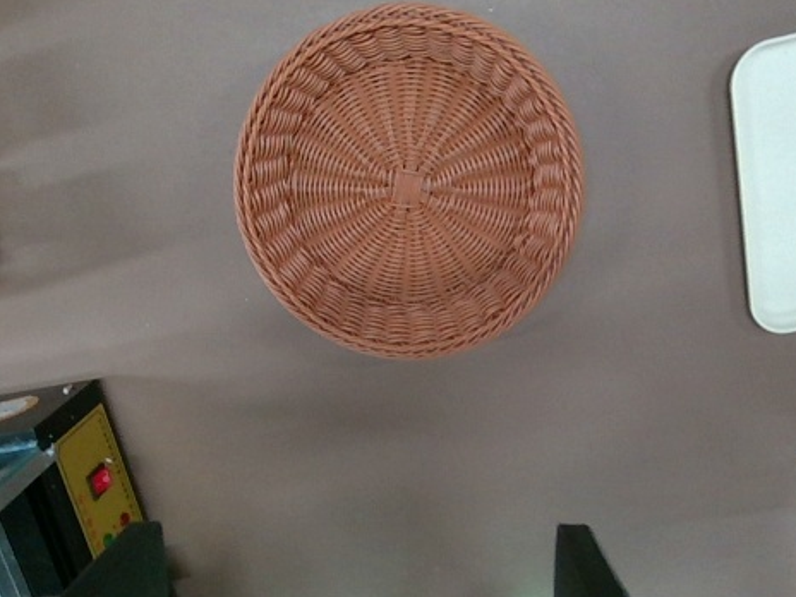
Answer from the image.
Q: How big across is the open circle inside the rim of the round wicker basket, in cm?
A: About 27.5 centimeters.
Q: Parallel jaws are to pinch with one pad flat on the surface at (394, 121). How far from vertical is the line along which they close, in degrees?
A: About 1 degree.
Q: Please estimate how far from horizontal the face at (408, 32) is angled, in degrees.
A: About 61 degrees.
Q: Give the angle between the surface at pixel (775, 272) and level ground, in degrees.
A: About 0 degrees.
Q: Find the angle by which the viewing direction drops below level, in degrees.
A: About 75 degrees.
